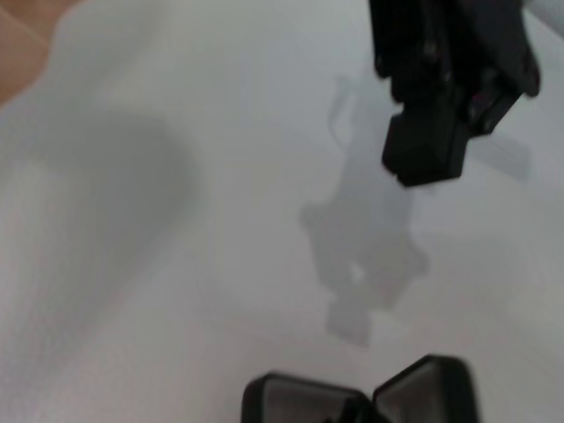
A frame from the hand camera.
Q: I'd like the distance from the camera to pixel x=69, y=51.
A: About 33.0 cm
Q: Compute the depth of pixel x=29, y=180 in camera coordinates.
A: About 28.4 cm
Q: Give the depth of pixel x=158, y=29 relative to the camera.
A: About 36.8 cm
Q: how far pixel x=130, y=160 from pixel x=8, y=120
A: About 6.4 cm
